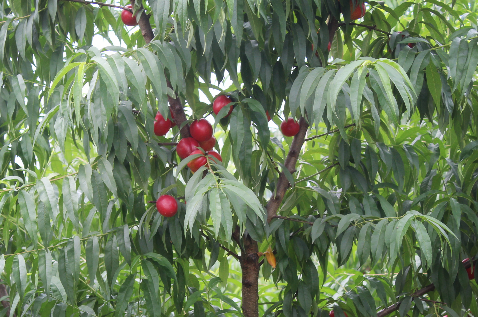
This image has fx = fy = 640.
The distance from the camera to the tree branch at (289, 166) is 1.88 metres.
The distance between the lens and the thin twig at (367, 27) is 1.80 metres.
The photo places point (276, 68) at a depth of 1.71 metres.
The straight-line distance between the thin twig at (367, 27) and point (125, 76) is 0.77 metres.
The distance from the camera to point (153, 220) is 1.64 metres.
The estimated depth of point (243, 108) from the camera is 1.60 metres.
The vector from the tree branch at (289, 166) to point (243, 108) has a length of 0.35 metres.
